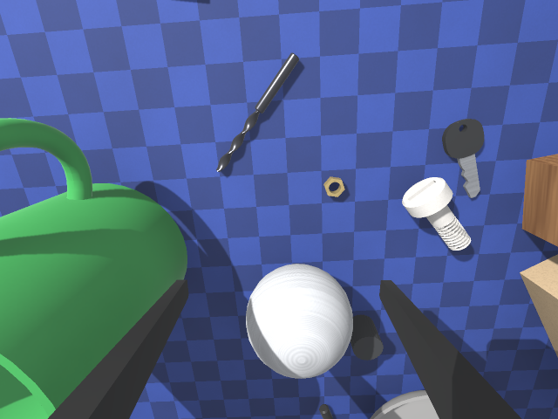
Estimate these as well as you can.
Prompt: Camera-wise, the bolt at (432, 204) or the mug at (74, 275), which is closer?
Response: The mug

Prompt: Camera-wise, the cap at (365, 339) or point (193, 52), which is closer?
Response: Point (193, 52)

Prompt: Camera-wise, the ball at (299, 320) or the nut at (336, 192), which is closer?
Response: The ball

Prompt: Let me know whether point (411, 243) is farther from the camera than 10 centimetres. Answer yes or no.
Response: Yes

